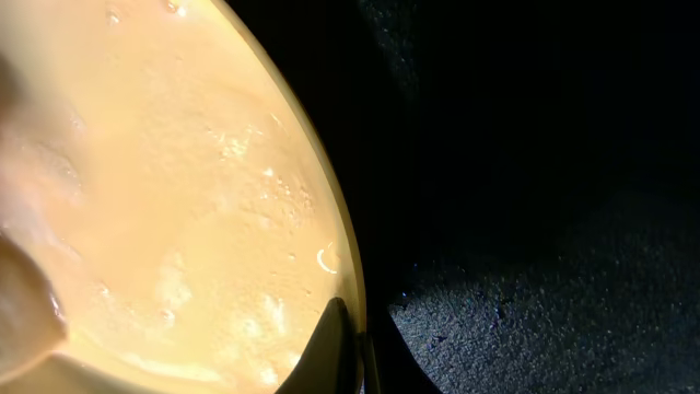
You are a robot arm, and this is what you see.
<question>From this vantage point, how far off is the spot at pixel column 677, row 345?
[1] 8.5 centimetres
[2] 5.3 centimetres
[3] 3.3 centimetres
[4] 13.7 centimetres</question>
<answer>[1]</answer>
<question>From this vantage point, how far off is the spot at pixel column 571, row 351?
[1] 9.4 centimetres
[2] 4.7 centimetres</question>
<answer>[1]</answer>
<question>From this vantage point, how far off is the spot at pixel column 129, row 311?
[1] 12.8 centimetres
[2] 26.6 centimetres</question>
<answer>[1]</answer>
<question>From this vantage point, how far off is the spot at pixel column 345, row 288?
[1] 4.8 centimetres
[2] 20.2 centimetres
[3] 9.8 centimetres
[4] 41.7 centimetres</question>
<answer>[3]</answer>
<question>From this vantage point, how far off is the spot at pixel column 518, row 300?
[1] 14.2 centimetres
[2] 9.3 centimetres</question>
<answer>[2]</answer>
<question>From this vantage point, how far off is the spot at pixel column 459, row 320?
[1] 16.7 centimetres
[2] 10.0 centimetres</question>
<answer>[2]</answer>
